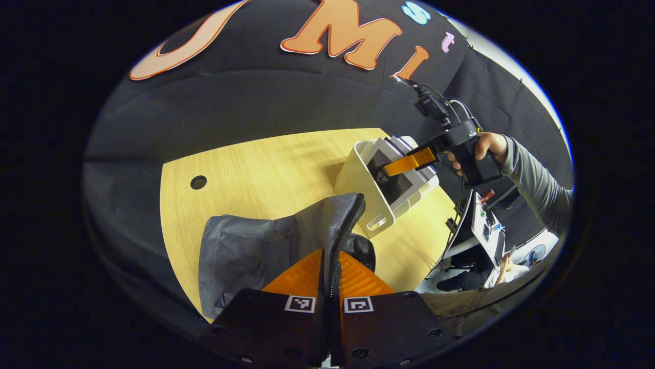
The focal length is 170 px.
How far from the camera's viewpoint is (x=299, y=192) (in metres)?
0.496

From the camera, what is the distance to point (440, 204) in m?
0.682

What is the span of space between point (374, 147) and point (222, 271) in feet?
1.617

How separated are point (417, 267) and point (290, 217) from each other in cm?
45.3

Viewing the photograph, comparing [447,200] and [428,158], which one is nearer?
[428,158]

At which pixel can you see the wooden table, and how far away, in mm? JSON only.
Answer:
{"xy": [256, 164], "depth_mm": 514}

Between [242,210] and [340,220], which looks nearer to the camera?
[340,220]

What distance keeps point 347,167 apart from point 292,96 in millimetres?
330

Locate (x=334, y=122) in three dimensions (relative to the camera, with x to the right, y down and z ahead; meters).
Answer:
(0.037, -0.344, 0.703)

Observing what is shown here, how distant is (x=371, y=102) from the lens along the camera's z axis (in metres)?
0.664

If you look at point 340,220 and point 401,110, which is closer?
point 340,220

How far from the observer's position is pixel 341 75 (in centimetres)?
44.7

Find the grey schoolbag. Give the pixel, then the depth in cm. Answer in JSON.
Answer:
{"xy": [245, 251], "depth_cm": 30.8}

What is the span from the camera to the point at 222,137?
1.529 feet

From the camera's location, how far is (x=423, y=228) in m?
0.548

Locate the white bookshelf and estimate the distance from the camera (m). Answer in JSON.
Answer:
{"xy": [361, 184], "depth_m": 0.422}

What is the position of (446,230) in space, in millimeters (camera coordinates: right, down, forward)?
(547, 220, 577)

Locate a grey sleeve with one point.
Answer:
(532, 174)

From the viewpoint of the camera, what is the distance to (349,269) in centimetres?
10.3

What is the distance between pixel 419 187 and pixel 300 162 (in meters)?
0.407

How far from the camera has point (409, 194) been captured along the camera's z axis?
1.125 ft
